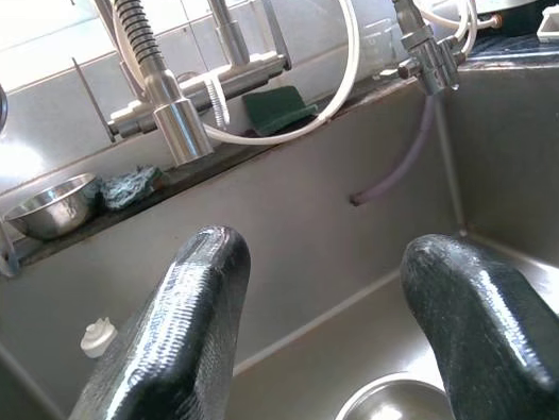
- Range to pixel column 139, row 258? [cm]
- 41.5 centimeters
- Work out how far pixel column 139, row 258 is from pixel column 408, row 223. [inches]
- 12.6 inches
